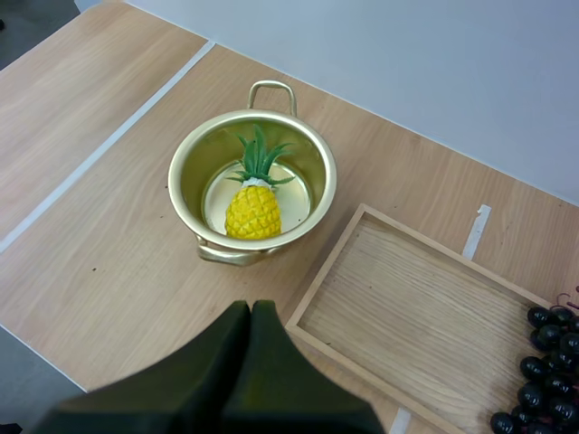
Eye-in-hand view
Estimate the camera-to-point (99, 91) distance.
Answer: 48.3 centimeters
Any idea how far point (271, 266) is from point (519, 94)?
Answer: 31.1 centimeters
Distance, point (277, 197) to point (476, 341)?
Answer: 25.5 centimeters
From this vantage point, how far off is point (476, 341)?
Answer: 34.1 centimeters
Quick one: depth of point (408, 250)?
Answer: 38.1 centimeters
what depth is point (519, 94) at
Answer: 35.3 centimeters
